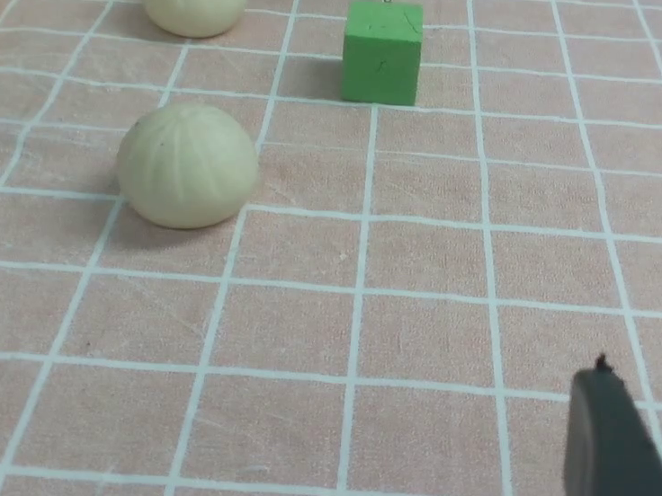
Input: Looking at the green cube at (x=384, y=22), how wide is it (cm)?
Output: 3.6 cm wide.
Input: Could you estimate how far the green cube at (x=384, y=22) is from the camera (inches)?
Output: 15.1 in from the camera.
